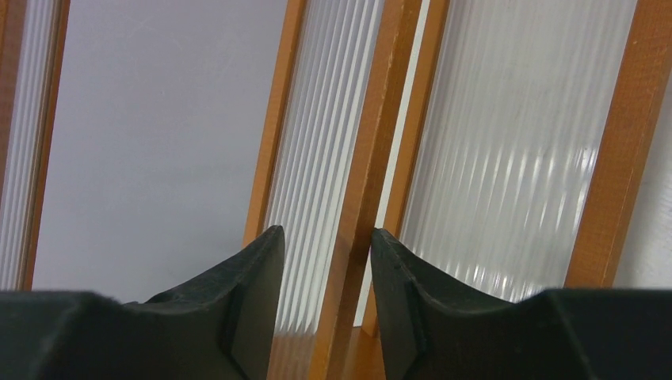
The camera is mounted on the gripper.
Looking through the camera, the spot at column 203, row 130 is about 48.2cm away.
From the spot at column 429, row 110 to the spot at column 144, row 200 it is 41.9cm.
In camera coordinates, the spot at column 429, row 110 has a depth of 33.2cm.
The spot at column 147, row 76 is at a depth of 41.9cm.
